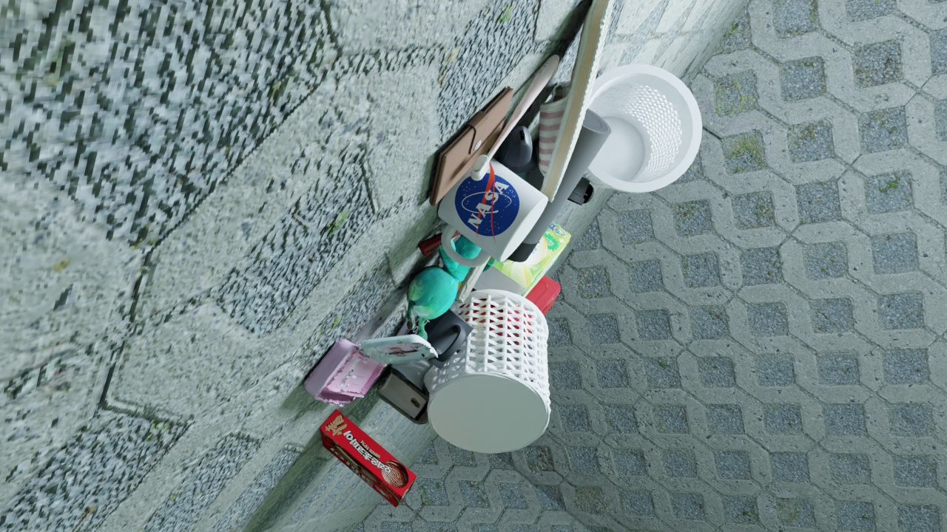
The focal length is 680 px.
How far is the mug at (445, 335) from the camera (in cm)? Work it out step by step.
Edge pixels: (427, 358), (465, 321)
Actual span ≈ 7.8 cm
Span in the image = √((465 − 427)² + (358 − 321)²) = 53 px
Depth = focal length × actual span / span in the image = 680 × 7.8 / 53 = 100.1 cm
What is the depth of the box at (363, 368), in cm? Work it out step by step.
Edge pixels: (309, 393), (416, 334)
Actual span ≈ 15.2 cm
Span in the image = √((416 − 309)² + (393 − 334)²) = 122 px
Depth = focal length × actual span / span in the image = 680 × 15.2 / 122 = 84.7 cm
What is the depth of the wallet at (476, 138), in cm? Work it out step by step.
Edge pixels: (512, 96), (430, 184)
Actual span ≈ 12.3 cm
Span in the image = √((512 − 430)² + (184 − 96)²) = 120 px
Depth = focal length × actual span / span in the image = 680 × 12.3 / 120 = 69.7 cm
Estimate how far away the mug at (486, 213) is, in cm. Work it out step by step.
Edge pixels: (516, 174), (452, 259)
Actual span ≈ 12.2 cm
Span in the image = √((516 − 452)² + (259 − 174)²) = 106 px
Depth = focal length × actual span / span in the image = 680 × 12.2 / 106 = 78.3 cm
